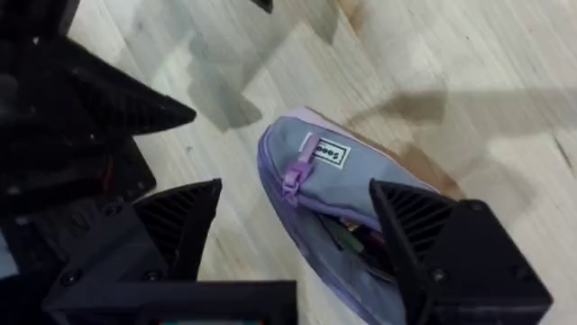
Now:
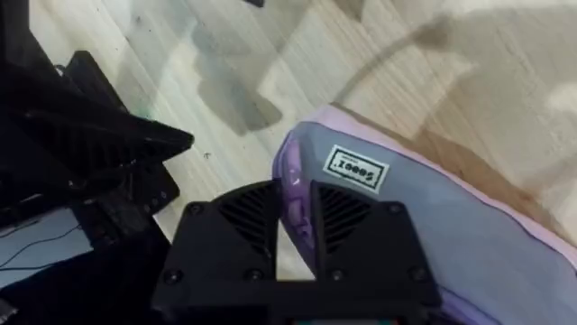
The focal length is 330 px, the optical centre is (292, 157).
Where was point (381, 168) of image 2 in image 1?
[345, 150]
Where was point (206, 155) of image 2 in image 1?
[187, 149]
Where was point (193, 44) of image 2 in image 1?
[189, 51]
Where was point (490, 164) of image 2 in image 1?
[423, 160]
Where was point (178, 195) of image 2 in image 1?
[154, 185]
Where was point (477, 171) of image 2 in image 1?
[413, 165]
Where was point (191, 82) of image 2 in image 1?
[182, 83]
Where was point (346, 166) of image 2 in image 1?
[317, 148]
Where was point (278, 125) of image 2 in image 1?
[257, 124]
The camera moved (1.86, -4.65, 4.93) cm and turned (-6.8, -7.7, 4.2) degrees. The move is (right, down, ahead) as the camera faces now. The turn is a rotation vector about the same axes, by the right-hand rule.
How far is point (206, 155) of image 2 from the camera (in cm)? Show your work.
Match in image 1: (187, 149)
Lens distortion: small
Corrected for the turn = (187, 149) rotated by (6.8, 7.7, -4.2) degrees = (232, 116)
Parallax in y = 116 - 155 = -39 px
Pixels from centre = 116 - 157 = -41 px
Depth = (focal length * move down - pixels from centre * move ahead) / parallax = (330 * (-4.65) - (-41) * 4.93) / (-39) = (-1534.5 - (-202.13)) / (-39) = -1332.37 / (-39) = 34.2 cm
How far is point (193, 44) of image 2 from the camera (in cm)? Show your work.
Match in image 1: (189, 51)
Lens distortion: small
Corrected for the turn = (189, 51) rotated by (6.8, 7.7, -4.2) degrees = (224, 17)
Parallax in x = 224 - 193 = 31 px
Pixels from centre = 224 - 292 = -68 px
Depth = (focal length * move right - pixels from centre * move ahead) / parallax = (330 * 1.86 - (-68) * 4.93) / 31 = (613.8 - (-335.24)) / 31 = 949.04 / 31 = 30.6 cm
